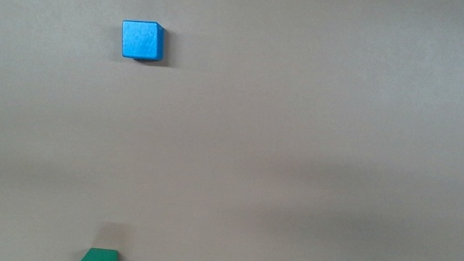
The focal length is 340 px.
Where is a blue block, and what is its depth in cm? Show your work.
Pixel: (142, 36)
Edge pixels: (141, 58), (143, 21)
Span in the image = √((143 − 141)² + (58 − 21)²) = 37 px
True span ≈ 5.0 cm
Depth = focal length × true span ÷ span in the image = 340 × 5.0 ÷ 37 = 45.9 cm
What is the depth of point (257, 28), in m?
0.498
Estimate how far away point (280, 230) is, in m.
0.574
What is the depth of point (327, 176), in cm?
54.9
